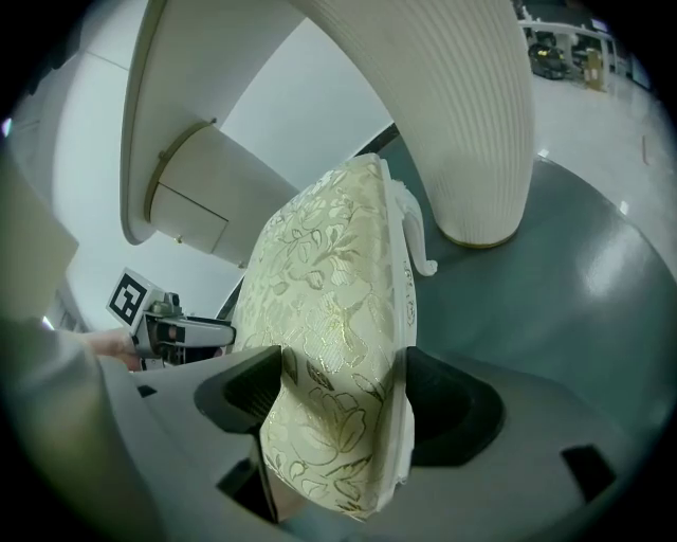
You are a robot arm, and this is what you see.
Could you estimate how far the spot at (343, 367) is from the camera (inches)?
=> Depth: 2.8 in.
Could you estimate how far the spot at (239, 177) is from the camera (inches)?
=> Depth: 15.2 in.
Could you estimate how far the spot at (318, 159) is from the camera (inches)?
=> Depth: 33.9 in.
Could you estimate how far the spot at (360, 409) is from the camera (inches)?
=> Depth: 2.4 in.
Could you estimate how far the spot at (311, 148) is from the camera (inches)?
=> Depth: 31.7 in.
